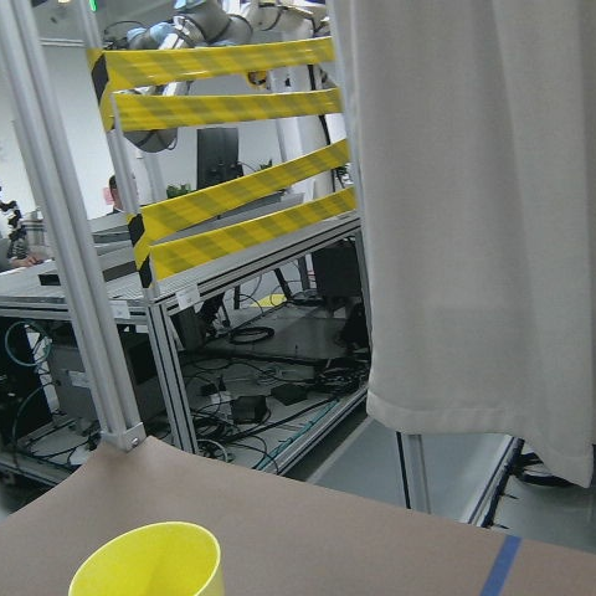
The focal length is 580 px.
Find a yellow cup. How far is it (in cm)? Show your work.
Pixel: (170, 558)
Edge pixels: (87, 558), (220, 558)
Size in pixels = 220 − 87 = 133 px
True size ≈ 7.5 cm
Distance = focal length × true size / size in pixels = 580 × 7.5 / 133 = 32.7 cm
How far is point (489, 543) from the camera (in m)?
0.421
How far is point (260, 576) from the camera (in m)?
0.419
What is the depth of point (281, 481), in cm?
54.8
